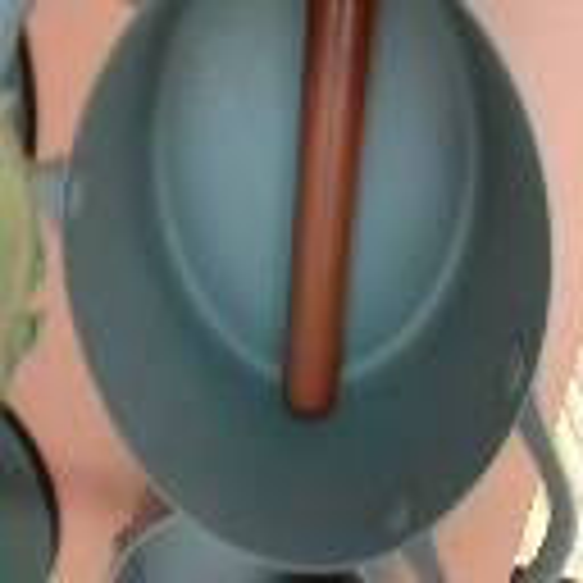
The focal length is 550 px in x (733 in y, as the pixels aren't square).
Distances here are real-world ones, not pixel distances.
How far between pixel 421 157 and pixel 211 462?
0.134 meters

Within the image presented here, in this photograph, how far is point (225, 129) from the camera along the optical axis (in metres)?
0.245

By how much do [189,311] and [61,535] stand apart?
13.0 cm

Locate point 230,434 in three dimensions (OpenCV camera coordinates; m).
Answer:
(-0.027, 0.046, 0.247)

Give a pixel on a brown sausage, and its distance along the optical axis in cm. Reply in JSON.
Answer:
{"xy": [325, 207], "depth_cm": 23.9}

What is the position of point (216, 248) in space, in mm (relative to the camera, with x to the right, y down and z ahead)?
(-35, -17, 260)

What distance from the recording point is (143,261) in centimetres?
23.8

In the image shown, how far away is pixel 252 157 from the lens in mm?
250

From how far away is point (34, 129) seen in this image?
0.242 meters

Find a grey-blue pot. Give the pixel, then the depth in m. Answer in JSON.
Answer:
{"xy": [434, 207], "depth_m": 0.252}

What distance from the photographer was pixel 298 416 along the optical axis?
266 millimetres

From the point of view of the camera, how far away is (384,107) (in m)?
0.238

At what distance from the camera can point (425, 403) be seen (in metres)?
0.240

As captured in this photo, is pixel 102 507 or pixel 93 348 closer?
pixel 93 348

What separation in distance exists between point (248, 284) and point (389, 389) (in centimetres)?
7.6

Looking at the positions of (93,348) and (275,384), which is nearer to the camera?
(93,348)

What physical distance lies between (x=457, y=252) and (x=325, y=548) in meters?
0.116

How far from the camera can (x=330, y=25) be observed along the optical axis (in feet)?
0.724
